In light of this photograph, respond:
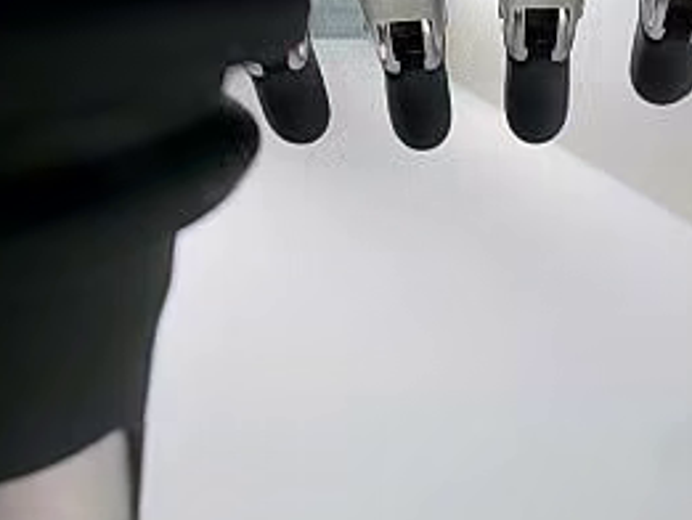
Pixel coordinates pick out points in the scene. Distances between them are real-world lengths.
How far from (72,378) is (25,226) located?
1.2 cm

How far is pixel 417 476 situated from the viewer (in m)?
1.09

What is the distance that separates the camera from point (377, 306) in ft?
4.40

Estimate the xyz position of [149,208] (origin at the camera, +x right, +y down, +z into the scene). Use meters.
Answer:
(-0.013, -0.004, 0.060)

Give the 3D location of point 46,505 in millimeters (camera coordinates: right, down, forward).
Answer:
(-21, 17, 64)

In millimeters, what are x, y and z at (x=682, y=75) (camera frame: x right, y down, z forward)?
(72, -40, 170)

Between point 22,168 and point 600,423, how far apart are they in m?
1.31

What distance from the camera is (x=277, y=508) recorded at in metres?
0.99

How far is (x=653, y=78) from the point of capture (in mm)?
173

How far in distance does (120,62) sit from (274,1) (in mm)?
15

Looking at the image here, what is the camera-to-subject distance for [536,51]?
0.17 meters

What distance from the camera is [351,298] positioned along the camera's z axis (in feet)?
4.40

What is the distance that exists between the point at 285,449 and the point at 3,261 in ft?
3.40

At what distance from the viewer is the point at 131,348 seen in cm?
6.5

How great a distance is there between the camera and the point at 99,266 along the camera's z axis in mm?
58

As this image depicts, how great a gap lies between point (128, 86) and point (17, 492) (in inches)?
1.15

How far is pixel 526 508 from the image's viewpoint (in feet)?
3.60
